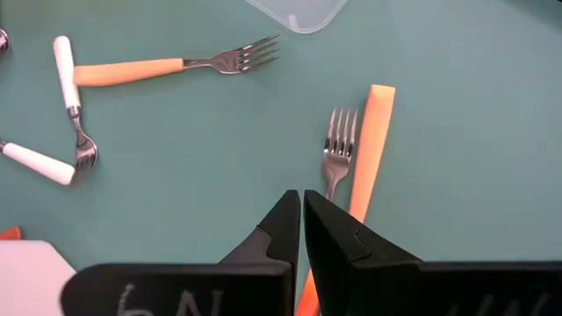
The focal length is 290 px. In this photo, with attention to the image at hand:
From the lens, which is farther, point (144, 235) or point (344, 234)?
point (144, 235)

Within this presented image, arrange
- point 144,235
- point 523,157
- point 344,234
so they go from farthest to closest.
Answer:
1. point 144,235
2. point 523,157
3. point 344,234

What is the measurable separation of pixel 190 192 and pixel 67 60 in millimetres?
190

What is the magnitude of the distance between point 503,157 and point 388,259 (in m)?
0.19

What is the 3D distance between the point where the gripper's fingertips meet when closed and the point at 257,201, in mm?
124

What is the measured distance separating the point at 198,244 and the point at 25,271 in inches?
4.97

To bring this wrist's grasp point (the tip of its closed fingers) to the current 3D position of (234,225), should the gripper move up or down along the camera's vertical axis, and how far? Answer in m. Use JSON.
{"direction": "down", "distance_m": 0.037}

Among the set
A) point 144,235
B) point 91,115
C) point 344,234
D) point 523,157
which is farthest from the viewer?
point 91,115

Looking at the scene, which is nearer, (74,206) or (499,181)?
(499,181)

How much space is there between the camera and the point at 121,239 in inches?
9.67

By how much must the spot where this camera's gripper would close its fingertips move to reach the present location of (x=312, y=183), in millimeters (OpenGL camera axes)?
(15, -4, -114)

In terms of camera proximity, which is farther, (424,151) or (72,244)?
(72,244)

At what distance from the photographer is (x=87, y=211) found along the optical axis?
25.6 centimetres

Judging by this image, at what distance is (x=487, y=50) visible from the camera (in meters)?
0.21

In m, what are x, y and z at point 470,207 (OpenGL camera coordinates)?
(0.133, -0.036, -0.197)

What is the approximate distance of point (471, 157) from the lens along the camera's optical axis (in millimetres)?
203

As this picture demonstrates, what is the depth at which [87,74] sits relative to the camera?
0.876 ft

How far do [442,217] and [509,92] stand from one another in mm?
104

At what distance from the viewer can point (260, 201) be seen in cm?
22.8

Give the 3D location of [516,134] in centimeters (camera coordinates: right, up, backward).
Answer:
(16.8, 1.5, -19.9)

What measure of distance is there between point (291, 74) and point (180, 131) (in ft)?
0.36

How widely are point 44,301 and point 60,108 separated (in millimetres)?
179

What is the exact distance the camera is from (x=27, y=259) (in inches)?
8.73

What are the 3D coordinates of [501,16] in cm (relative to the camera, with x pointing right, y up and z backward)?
(17.1, 10.7, -21.6)

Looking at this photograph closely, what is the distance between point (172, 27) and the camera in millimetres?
274

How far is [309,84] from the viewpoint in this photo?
9.35 inches

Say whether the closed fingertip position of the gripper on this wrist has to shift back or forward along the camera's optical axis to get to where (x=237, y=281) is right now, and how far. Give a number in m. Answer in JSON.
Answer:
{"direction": "back", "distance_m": 0.075}
